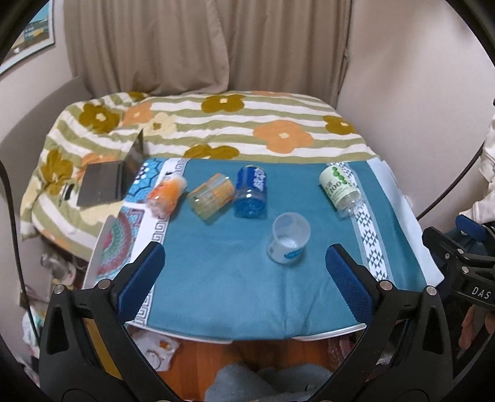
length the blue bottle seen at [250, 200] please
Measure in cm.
around 10.5 centimeters
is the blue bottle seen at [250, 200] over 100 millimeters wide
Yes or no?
no
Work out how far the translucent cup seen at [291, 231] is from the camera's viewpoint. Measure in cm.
around 31.2 centimeters
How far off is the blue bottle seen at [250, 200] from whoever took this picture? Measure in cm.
around 34.3 centimeters
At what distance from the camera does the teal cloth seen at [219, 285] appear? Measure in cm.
around 28.7 centimeters
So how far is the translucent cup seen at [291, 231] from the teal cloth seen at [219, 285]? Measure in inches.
around 6.0 inches
